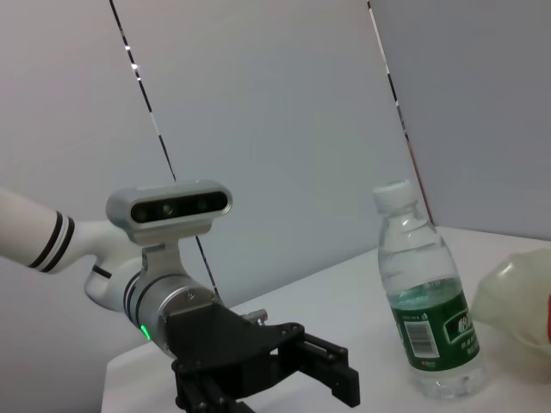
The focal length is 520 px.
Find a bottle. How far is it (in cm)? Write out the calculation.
Location: (422, 283)
Edges: (389, 302), (459, 279)
Size in pixels = √((459 − 389)² + (302 − 279)²) = 74 px
Physical size ≈ 5.7 cm
Depth = focal length × physical size / size in pixels = 520 × 5.7 / 74 = 40.1 cm
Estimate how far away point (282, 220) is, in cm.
87.9
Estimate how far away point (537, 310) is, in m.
0.483
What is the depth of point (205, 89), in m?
0.826
